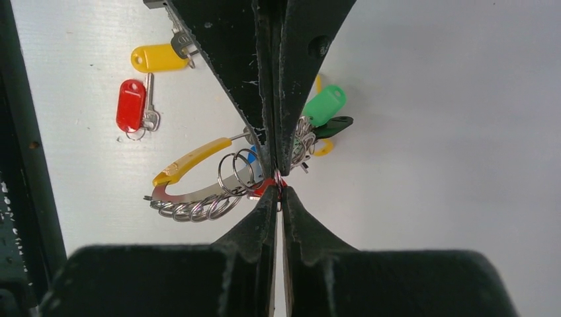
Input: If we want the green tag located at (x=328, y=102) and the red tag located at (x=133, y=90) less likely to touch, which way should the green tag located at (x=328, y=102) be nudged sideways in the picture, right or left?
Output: right
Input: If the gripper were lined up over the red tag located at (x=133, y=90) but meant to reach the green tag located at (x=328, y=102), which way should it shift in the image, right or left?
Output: right
